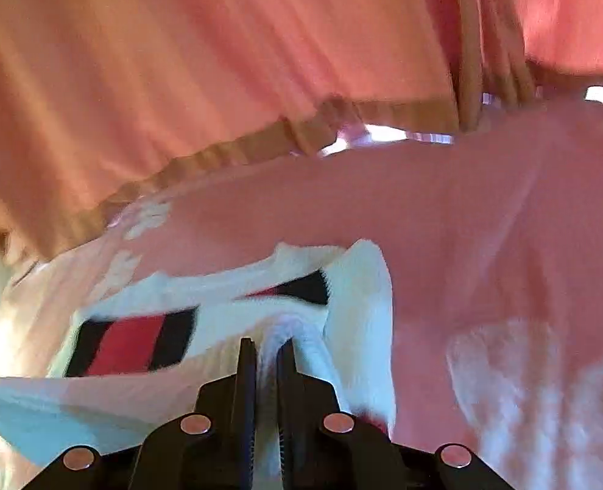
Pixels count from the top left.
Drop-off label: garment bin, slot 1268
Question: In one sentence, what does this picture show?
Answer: A black gripper is pinching a white piece of clothing with red and black sections on a pink cloth, in front of an orange-pink curtain.

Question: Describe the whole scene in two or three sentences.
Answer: A black gripper with round pinkish dots on it is holding up part of a white garment with red and black blocks of colour. The garment lies on a pink cloth surface with some pale patterned areas. An orange-pink curtain hangs behind it, with bright light showing beneath its hem.

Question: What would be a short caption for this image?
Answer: Gripper lifting a white garment

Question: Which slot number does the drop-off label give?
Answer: The label gives slot 1268.

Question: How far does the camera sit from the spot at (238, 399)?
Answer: Approximately 0.087 m.

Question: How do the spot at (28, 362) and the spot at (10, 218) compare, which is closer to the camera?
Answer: The spot at (28, 362).

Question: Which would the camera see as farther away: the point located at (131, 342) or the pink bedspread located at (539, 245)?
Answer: The point located at (131, 342).

